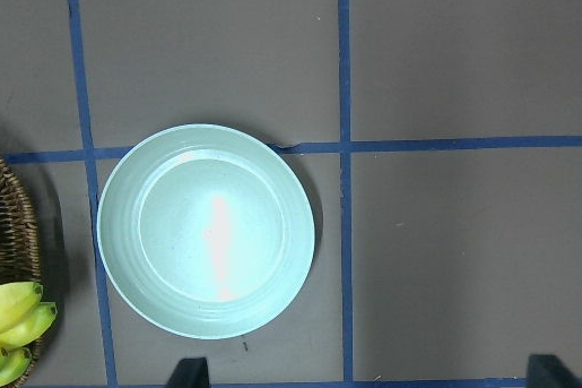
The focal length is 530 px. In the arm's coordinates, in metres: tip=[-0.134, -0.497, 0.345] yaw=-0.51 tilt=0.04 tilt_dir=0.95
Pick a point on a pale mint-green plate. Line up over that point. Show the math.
Pale mint-green plate: at (205, 229)
Spot straight below the gripper: (348, 218)
Error right in the image ≈ -0.134 m
Error up in the image ≈ -0.008 m
Image right, in the arm's axes = (cos(yaw), sin(yaw)) = (cos(-0.51), sin(-0.51)) = (0.873, -0.488)
Image up, in the arm's axes = (-sin(yaw), cos(yaw)) = (0.488, 0.873)
Move = error right × image right + error up × image up = -0.134 × (0.873, -0.488) + (-0.008) × (0.488, 0.873) = (-0.121, 0.058) m
Target = tip + move = (-0.134, -0.497) + (-0.121, 0.058) = (-0.255, -0.439) m
Distance to move = √((-0.121)² + 0.058²) = 0.134 m
Lined up before moving (within 0.02 m)? 0.134 ≥ 0.02, so no
